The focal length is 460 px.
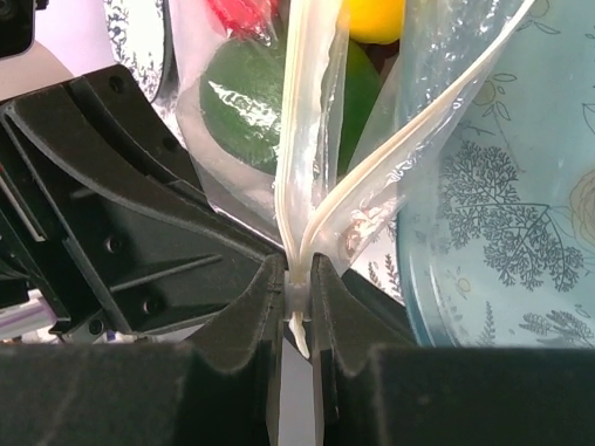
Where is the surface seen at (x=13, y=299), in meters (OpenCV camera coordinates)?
(-0.165, 0.044, 0.268)

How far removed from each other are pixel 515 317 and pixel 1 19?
259mm

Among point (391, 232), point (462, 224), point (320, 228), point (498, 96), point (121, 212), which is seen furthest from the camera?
point (391, 232)

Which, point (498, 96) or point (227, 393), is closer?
point (227, 393)

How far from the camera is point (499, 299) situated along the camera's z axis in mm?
232

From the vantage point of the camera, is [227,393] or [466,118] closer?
[227,393]

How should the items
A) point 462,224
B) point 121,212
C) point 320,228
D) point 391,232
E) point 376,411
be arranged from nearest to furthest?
1. point 376,411
2. point 320,228
3. point 121,212
4. point 462,224
5. point 391,232

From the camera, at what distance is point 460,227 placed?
241 millimetres

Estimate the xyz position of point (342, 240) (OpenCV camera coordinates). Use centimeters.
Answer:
(1.6, 0.6, 16.0)

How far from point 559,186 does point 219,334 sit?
0.170 metres

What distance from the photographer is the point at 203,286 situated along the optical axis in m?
0.178

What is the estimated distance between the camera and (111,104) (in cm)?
17.4

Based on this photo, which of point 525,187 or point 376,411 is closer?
point 376,411

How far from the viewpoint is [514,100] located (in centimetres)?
20.0

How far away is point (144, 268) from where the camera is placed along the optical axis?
18.2 centimetres

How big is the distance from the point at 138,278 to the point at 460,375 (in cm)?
16.3

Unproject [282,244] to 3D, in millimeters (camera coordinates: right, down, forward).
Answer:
(-5, 7, 160)

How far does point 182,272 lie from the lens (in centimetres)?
17.9

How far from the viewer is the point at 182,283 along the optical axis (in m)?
0.182

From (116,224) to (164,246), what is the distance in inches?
0.87

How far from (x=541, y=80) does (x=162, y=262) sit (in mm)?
172

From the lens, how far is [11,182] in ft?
0.518

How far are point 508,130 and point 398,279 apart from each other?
115mm
